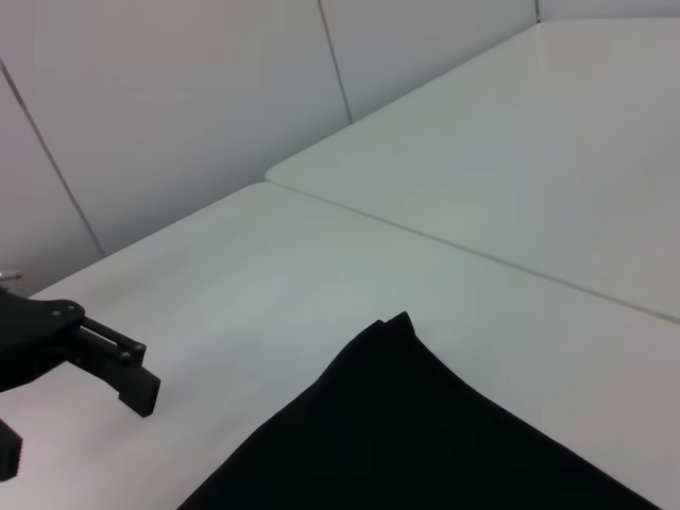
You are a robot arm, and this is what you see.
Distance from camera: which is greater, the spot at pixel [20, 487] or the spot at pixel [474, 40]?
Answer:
The spot at pixel [474, 40].
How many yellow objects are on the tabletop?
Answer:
None
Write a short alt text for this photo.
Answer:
A piece of black fabric lies on a white tabletop near a black gripper.
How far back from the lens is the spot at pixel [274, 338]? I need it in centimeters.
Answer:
Approximately 52.0cm.
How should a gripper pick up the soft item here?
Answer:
Pinch a raised fold and lift gently.
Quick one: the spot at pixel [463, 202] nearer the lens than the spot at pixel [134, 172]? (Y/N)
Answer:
Y.
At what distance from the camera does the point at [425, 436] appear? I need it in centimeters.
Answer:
Approximately 38.3cm.
